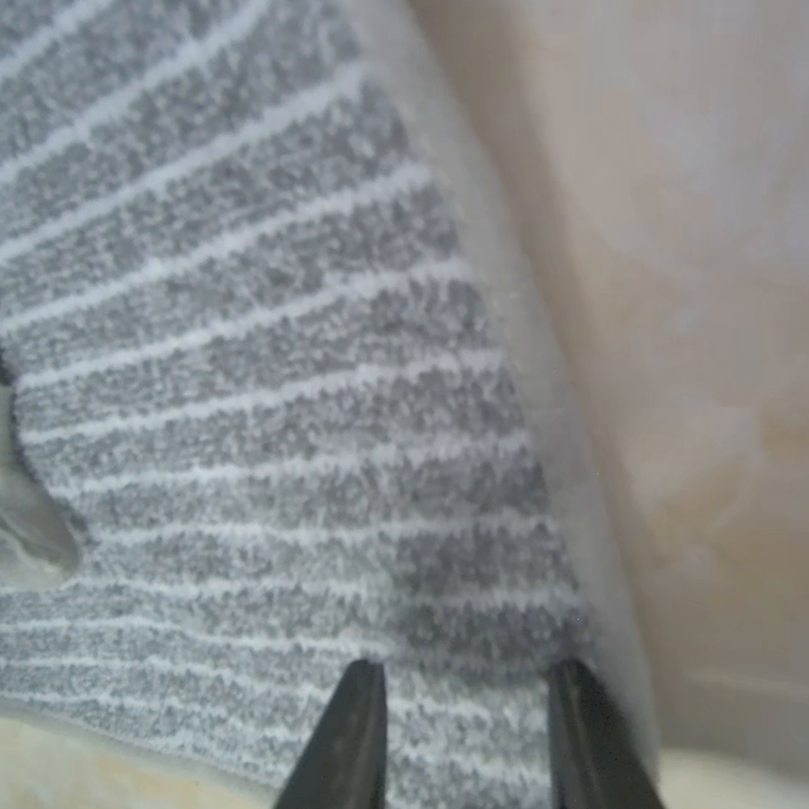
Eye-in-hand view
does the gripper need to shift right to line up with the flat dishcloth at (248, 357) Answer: no
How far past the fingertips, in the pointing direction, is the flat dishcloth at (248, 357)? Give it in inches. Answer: Along the tool axis, the flat dishcloth at (248, 357) sits beyond the tool tip by 0.8 in.
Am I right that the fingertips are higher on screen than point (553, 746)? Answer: Yes.
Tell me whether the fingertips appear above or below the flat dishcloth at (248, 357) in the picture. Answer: In the picture, the fingertips are below the flat dishcloth at (248, 357).
